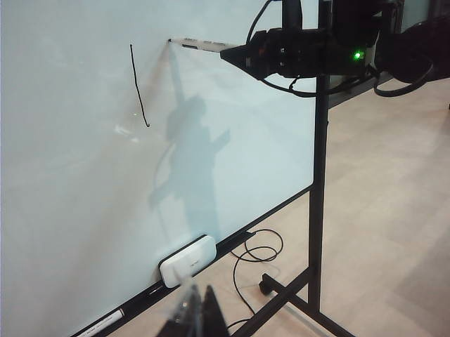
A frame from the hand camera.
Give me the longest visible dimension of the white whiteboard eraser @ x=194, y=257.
about 0.131 metres
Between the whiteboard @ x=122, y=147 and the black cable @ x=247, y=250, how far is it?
about 1.305 metres
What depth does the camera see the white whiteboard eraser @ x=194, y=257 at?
about 0.663 metres
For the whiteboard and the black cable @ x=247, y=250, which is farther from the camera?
the black cable
